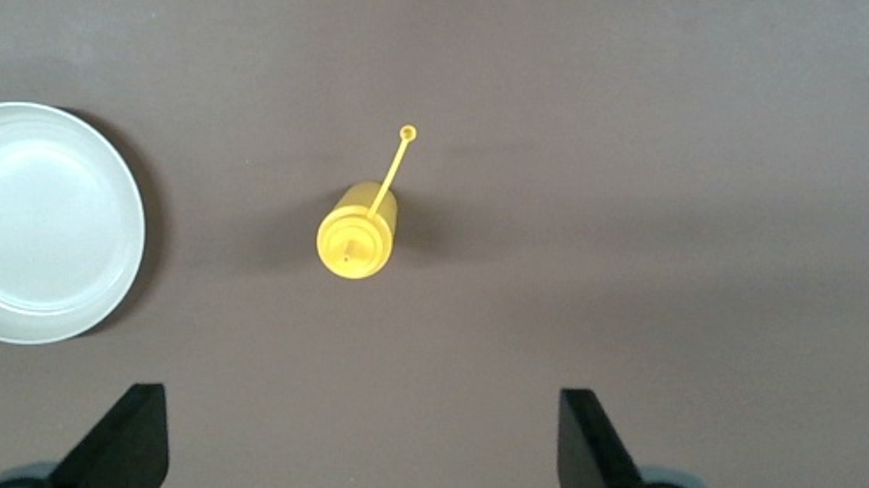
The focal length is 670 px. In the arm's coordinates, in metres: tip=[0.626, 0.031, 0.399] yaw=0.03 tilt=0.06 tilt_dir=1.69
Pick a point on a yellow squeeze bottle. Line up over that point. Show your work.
Yellow squeeze bottle: at (357, 231)
Going straight down, the gripper lands at: (395, 222)
Offset right in the image ≈ -0.022 m
Offset up in the image ≈ 0.004 m
Image right, in the arm's axes = (cos(yaw), sin(yaw)) = (cos(0.03), sin(0.03)) = (1.000, 0.030)
Image up, in the arm's axes = (-sin(yaw), cos(yaw)) = (-0.030, 1.000)
Move = offset right * image right + offset up * image up = -0.022 * (1.000, 0.030) + 0.004 * (-0.030, 1.000) = (-0.022, 0.003) m
Target = tip + move = (0.626, 0.031) + (-0.022, 0.003) = (0.604, 0.034) m
Length of the move = sqrt((-0.022)^2 + 0.003^2) = 0.022 m
Lined up already (within 0.02 m)? 0.022 >= 0.02, so no
